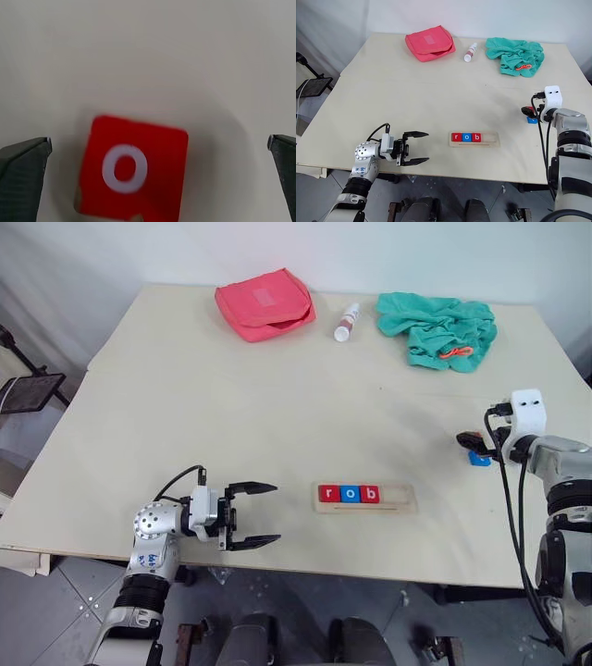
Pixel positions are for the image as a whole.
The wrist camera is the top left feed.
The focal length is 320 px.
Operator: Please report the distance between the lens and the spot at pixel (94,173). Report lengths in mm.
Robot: 98 millimeters
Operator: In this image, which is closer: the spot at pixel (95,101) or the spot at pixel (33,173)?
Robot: the spot at pixel (33,173)
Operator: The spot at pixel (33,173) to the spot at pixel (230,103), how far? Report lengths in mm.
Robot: 74 millimeters
